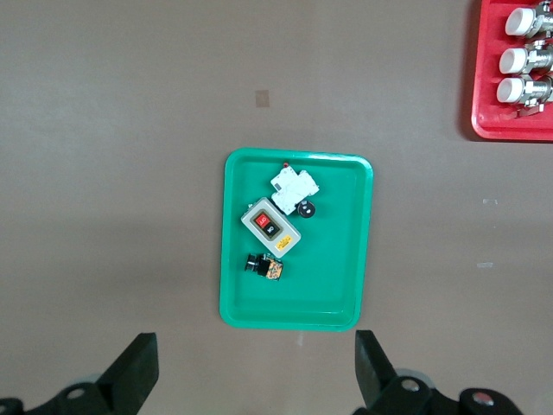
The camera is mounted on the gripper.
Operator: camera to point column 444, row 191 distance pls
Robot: 0.636 metres
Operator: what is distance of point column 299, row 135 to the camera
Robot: 0.605 metres
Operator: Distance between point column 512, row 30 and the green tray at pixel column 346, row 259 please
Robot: 0.495 metres
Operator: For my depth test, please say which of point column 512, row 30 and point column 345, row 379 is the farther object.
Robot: point column 345, row 379
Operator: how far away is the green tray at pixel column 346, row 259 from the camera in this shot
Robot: 0.640 metres
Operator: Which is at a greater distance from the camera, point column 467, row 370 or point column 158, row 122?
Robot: point column 467, row 370
